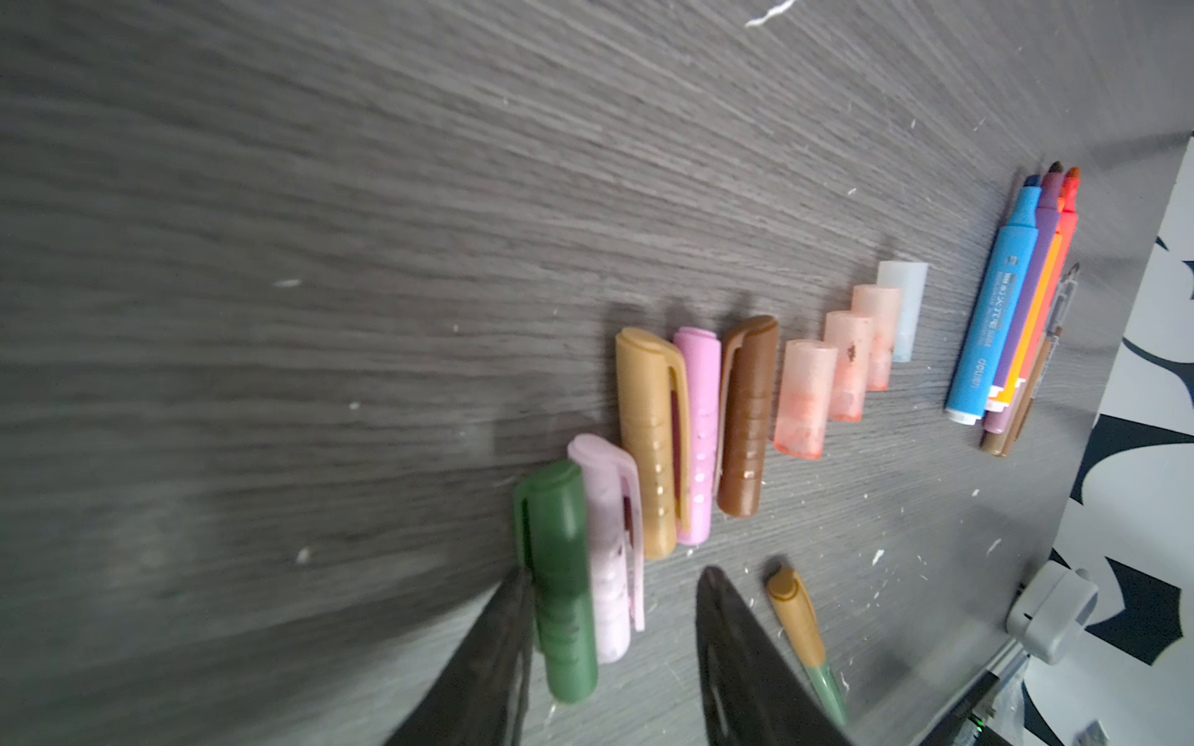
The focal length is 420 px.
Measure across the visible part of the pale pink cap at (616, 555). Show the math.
True size ≈ 5.6 cm
Endpoints: (599, 436), (629, 645)
Apparent size = √((629 − 599)² + (645 − 436)²) = 211 px
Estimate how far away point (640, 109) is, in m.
0.09
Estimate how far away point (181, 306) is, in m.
0.06
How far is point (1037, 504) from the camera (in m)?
0.42
